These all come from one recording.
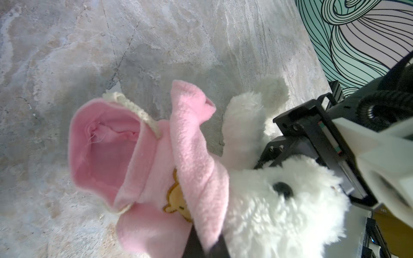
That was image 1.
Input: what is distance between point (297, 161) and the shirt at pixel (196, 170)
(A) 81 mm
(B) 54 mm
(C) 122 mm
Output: A
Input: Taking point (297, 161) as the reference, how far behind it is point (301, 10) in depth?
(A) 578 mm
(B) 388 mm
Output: B
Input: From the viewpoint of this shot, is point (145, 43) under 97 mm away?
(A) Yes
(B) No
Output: B
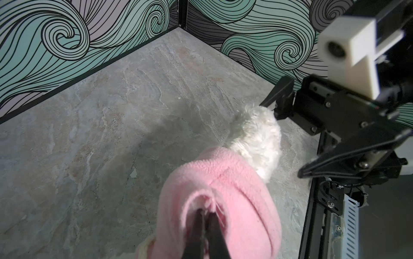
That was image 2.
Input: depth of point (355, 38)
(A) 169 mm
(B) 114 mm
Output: B
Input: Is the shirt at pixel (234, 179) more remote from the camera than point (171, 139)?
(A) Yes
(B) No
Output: B
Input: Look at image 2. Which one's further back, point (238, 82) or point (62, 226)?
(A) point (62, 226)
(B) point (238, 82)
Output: B
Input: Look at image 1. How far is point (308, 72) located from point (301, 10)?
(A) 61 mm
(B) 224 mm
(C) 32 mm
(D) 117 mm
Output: B
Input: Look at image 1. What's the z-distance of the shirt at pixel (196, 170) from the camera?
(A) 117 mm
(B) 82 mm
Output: B
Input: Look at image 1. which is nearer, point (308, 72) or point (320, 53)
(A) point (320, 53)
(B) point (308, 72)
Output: B
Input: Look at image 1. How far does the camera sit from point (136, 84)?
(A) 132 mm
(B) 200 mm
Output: B
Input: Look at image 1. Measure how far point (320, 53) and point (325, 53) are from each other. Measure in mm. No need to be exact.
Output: 14 mm.
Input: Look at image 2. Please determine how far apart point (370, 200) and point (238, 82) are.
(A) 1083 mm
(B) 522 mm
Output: B
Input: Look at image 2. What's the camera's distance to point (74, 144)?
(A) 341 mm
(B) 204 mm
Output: A
